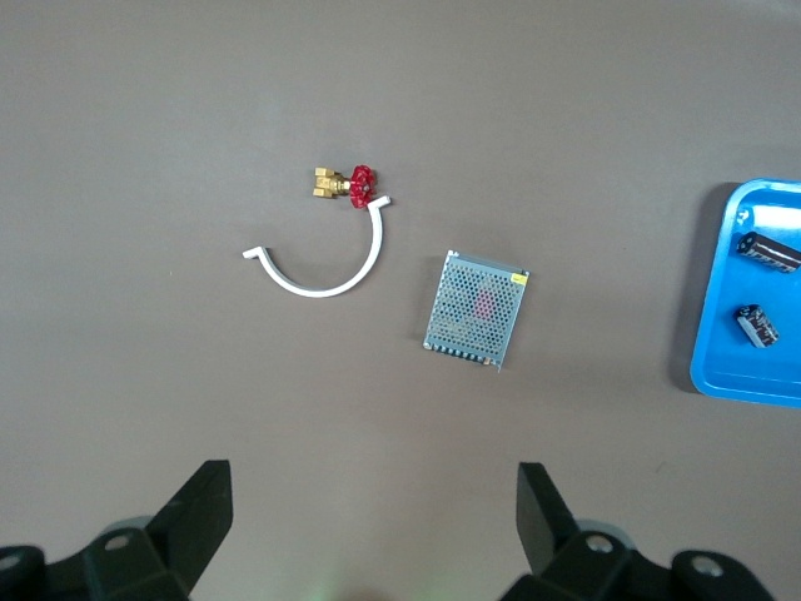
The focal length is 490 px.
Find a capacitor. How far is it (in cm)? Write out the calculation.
Pixel: (757, 323)
Opposite edges: (743, 307), (770, 346)
Span in the image = sqrt((770 - 743)^2 + (346 - 307)^2) = 47 px
Actual span ≈ 5.6 cm
Depth = focal length * actual span / span in the image = 490 * 5.6 / 47 = 58.4 cm
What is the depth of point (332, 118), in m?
0.602
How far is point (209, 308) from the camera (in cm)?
65.3
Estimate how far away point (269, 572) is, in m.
0.710
